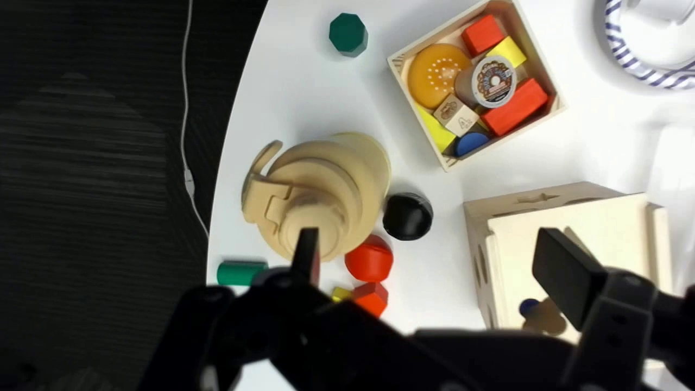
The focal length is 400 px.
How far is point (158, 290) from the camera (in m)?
1.47
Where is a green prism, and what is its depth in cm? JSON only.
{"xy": [348, 34], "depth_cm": 41.7}
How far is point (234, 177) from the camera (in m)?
0.51
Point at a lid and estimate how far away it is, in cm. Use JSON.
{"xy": [493, 82], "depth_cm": 38.9}
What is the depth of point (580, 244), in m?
0.34
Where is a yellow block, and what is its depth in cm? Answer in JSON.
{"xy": [505, 49], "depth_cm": 40.3}
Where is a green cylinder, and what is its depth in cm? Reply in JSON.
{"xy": [237, 272], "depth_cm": 50.8}
